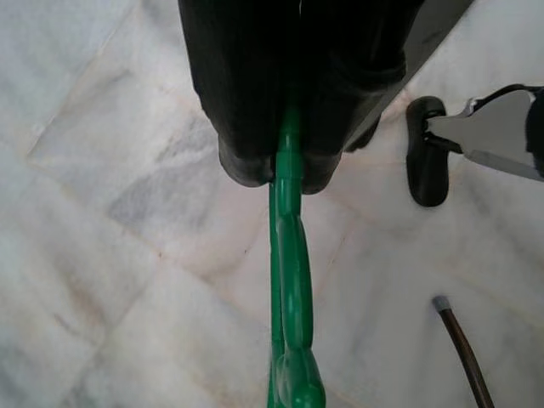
Relative to the camera, the point at 163,87 sits at a depth of 612 mm.
Relative to the camera, the point at 373,389 sits at a depth of 571 mm.
Relative to the camera, the point at 363,237 sits at a depth of 589 mm.
Relative to the camera, the point at 479,314 sits at a depth of 574 mm.
Relative to the camera, the point at 332,346 sits at a depth of 577 mm.
